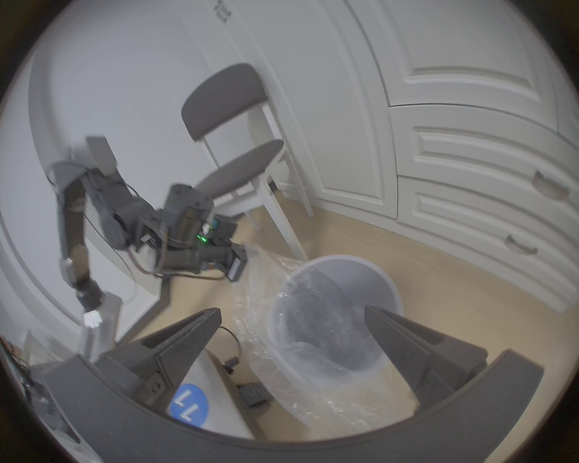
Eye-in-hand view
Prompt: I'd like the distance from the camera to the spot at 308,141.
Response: Somewhere near 55.2 centimeters.

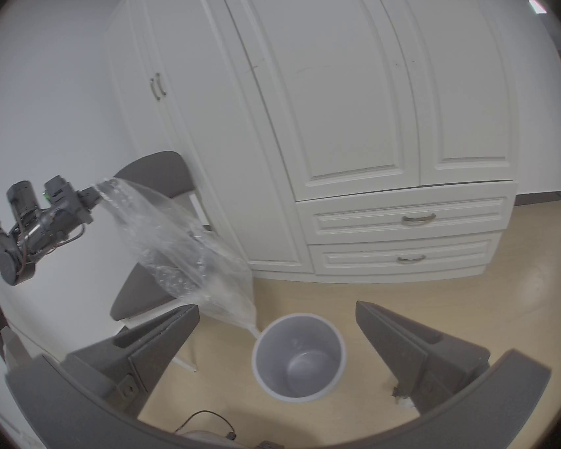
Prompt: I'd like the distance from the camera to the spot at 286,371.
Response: Somewhere near 47.8 centimeters.

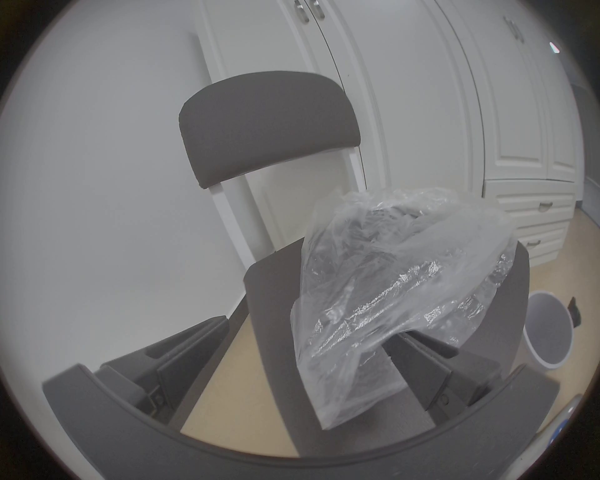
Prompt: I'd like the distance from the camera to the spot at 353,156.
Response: Somewhere near 38.0 centimeters.

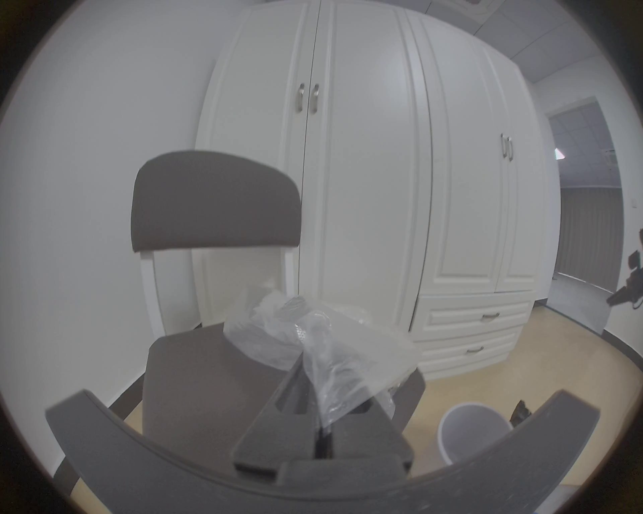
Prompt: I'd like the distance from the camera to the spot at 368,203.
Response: Somewhere near 48.4 centimeters.

